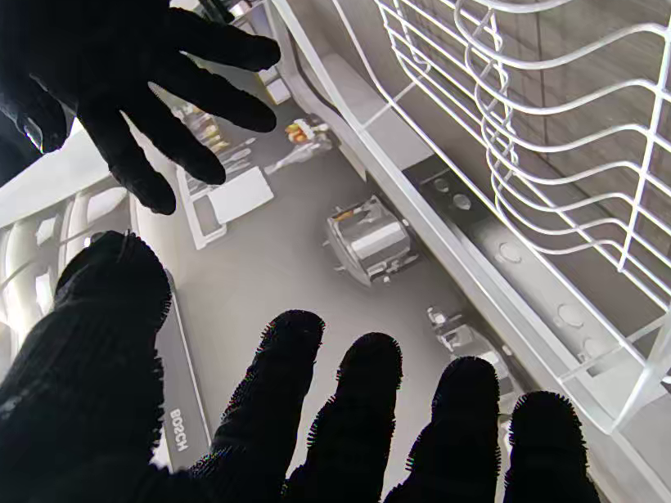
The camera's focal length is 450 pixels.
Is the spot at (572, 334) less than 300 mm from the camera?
Nope
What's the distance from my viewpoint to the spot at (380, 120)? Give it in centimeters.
Approx. 73.2 cm
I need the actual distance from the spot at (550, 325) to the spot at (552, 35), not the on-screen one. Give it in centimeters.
Approx. 31.8 cm
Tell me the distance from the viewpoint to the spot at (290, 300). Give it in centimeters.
Approx. 57.6 cm
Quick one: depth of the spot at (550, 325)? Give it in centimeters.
Approx. 48.2 cm
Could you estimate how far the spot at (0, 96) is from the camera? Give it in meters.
Approx. 0.225 m
